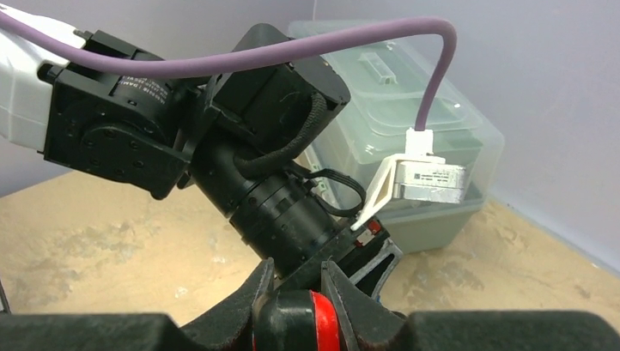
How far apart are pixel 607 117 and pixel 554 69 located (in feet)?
0.324

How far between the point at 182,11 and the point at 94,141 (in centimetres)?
55.4

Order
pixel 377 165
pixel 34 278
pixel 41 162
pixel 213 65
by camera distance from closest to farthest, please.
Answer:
1. pixel 213 65
2. pixel 377 165
3. pixel 34 278
4. pixel 41 162

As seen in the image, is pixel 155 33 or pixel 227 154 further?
pixel 155 33

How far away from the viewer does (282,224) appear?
0.227 metres

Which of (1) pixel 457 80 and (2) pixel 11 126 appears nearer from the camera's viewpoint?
(2) pixel 11 126

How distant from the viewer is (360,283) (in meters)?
0.215

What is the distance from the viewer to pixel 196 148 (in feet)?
0.724

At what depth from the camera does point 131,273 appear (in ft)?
1.667

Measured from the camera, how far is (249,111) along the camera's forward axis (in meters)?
0.213

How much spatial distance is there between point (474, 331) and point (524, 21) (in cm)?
66.3

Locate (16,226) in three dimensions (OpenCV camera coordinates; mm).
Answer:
(-446, 78, 550)

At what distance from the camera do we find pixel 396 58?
0.592 m

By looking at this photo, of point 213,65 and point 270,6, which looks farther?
point 270,6

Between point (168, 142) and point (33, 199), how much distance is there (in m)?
0.536

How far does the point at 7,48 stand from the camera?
0.179 metres

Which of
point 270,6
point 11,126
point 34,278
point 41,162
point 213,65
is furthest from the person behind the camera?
point 270,6

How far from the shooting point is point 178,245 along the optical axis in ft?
1.802

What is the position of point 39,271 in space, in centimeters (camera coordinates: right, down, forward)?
(-37.3, 13.3, 49.9)

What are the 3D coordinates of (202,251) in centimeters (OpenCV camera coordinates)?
(-15.9, 11.3, 54.4)

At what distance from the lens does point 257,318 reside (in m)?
0.082

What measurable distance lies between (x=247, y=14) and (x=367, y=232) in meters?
0.670

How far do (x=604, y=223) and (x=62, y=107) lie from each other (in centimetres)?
71.7
